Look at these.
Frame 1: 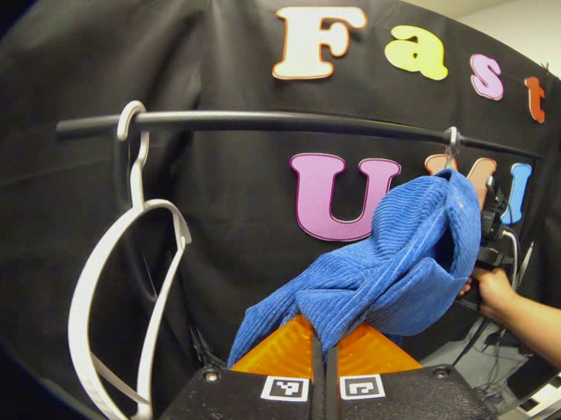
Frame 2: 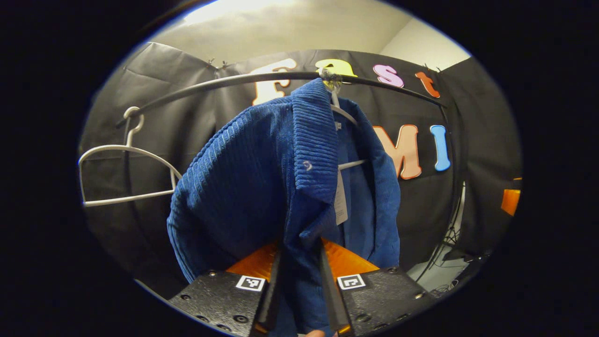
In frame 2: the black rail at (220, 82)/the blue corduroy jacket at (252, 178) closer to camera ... The blue corduroy jacket.
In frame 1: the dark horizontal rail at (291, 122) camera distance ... 0.186 m.
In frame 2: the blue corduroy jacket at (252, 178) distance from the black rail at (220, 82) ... 0.172 m.
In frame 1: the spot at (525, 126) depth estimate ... 0.619 m.
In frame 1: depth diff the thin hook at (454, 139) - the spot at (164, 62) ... -0.245 m.
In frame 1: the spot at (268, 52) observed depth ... 0.569 m.
